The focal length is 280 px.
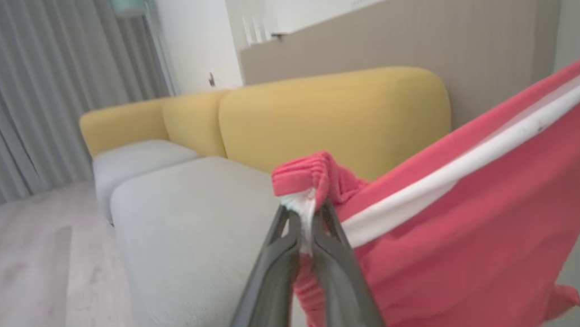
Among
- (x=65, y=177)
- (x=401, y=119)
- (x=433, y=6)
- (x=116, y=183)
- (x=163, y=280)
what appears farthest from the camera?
(x=65, y=177)

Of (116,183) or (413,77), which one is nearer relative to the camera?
(413,77)

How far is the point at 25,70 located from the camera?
2.556 metres

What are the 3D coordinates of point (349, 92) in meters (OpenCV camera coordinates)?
(0.166, -0.195, 0.763)

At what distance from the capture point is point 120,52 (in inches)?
116.96

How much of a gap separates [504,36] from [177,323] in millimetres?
980

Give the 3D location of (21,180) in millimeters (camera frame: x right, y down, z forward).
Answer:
(-2551, 162, 2623)

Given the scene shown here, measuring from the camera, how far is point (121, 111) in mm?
2354

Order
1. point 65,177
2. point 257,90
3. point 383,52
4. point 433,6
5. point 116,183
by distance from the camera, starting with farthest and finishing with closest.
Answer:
1. point 65,177
2. point 116,183
3. point 257,90
4. point 383,52
5. point 433,6

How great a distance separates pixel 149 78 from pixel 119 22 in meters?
0.588

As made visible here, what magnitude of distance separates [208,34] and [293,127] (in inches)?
55.09

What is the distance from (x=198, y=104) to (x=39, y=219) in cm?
151.2

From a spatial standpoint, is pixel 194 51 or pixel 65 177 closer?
pixel 194 51

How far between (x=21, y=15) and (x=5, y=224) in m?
1.851

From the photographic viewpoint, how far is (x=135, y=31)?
3023 millimetres

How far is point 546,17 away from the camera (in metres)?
0.650

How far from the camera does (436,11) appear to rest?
2.581ft

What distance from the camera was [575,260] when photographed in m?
0.383

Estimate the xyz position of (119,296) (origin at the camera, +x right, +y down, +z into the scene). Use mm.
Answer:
(-664, 517, 1052)

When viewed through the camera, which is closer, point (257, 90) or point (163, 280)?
point (163, 280)

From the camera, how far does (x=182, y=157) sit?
1.643m

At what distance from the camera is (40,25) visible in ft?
8.456

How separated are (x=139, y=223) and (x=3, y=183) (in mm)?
2793
